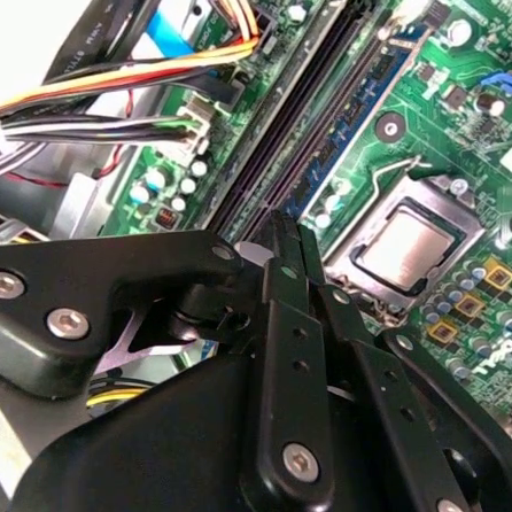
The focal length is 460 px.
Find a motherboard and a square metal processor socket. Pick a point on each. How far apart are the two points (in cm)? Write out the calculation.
Motherboard: pixel (434, 134), depth ≈ 17.8 cm
Square metal processor socket: pixel (409, 246), depth ≈ 19.7 cm
Difference in the image plane ≈ 4.3 cm
Depth difference = 19.7 - 17.8 = 1.9 cm
Straight-line distance = √(difference in the image plane² + depth difference²) = √(4.3² + 1.9²) = 4.7 cm
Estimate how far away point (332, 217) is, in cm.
19.7
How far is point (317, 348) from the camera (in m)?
0.09
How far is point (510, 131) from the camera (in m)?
0.18
